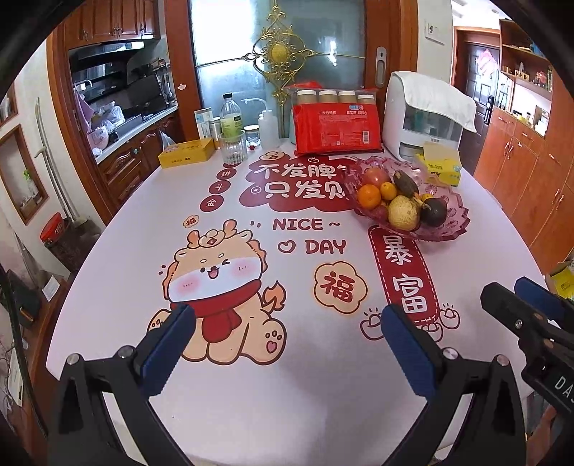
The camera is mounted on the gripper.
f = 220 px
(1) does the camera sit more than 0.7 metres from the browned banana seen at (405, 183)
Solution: nope
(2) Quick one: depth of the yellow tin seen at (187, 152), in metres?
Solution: about 0.62 metres
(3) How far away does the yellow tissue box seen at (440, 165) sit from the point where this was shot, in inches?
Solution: about 19 inches
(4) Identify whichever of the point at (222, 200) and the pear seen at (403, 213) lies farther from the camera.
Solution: the point at (222, 200)
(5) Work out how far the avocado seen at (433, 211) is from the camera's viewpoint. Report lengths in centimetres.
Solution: about 34 centimetres
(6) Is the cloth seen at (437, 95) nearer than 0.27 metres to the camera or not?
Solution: nope
